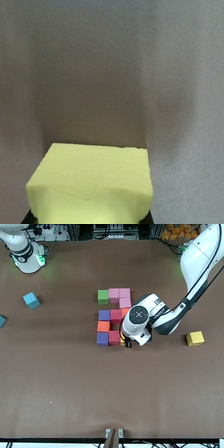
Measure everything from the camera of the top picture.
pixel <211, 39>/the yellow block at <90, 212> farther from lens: Pixel <211, 39>.
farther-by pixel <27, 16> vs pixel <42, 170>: 3.1 cm.
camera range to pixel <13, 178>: 19.4 cm.
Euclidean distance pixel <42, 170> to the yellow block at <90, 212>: 3.4 cm.
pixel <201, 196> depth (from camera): 18.2 cm.
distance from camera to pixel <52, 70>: 17.6 cm.
